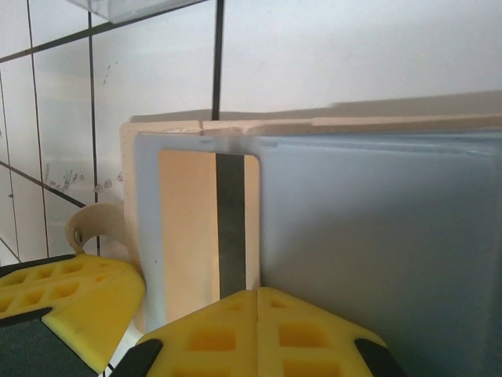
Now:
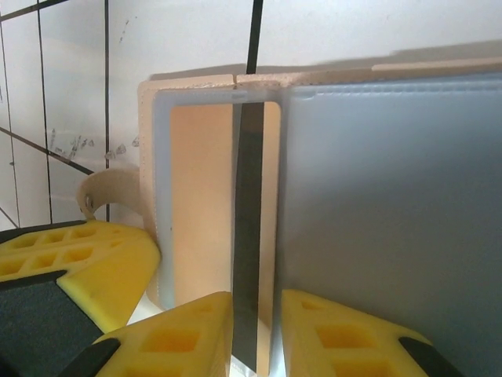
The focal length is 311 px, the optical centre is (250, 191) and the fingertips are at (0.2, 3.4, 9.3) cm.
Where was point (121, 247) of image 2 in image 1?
[106, 281]
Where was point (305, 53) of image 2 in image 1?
[259, 100]
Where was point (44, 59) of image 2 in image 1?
[38, 99]
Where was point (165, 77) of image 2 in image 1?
[143, 119]
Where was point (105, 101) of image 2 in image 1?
[92, 139]
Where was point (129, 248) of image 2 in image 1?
[112, 281]
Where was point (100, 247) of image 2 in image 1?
[85, 282]
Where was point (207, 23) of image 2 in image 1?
[177, 71]
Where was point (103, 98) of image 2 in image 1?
[90, 136]
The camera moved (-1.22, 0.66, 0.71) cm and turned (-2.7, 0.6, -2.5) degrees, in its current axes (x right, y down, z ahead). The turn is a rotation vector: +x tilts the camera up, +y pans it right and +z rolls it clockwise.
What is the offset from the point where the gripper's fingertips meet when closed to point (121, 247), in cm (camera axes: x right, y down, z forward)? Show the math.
In image 1: (106, 281)
Lens distortion: small
With the camera's turn undone = (106, 281) rotated by (2.7, -0.6, 2.5) degrees = (100, 259)
Disparity in x = 100 - 121 = -21 px
Pixels from centre = 100 - 250 = -150 px
Depth = (focal length · move right - pixels from centre · move ahead) / disparity = (311 · (-1.22) - (-150) · 0.71) / (-21) = (-379.42 - (-106.5)) / (-21) = -272.92 / (-21) = 13.0 cm
Right of the camera = (x - centre x) · depth / focal length = (121 - 250) · 13.0 / 311 = -5.4 cm
Down from the camera = (y - centre y) · depth / focal length = (247 - 191) · 13.0 / 311 = 2.3 cm
From the fingertips = (right, down, depth) - fingertips = (-5.4, 2.3, 13.0) - (0.2, 3.4, 9.3) = (-5.6, -1.1, 3.7) cm
Would closing now pinch that exact spot? no
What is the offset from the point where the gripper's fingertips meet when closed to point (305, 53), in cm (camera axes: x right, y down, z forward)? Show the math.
In image 1: (259, 100)
Lens distortion: small
With the camera's turn undone = (259, 100) rotated by (2.7, -0.6, 2.5) degrees = (260, 84)
Disparity in x = 260 - 305 = -45 px
Pixels from centre = 260 - 250 = 10 px
Depth = (focal length · move right - pixels from centre · move ahead) / disparity = (311 · (-1.22) - 10 · 0.71) / (-45) = (-379.42 - 7.1) / (-45) = -386.52 / (-45) = 8.6 cm
Right of the camera = (x - centre x) · depth / focal length = (305 - 250) · 8.6 / 311 = 1.5 cm
Down from the camera = (y - centre y) · depth / focal length = (53 - 191) · 8.6 / 311 = -3.8 cm
From the fingertips = (right, down, depth) - fingertips = (1.5, -3.8, 8.6) - (0.2, 3.4, 9.3) = (1.3, -7.2, -0.7) cm
Would closing now pinch that exact spot? no
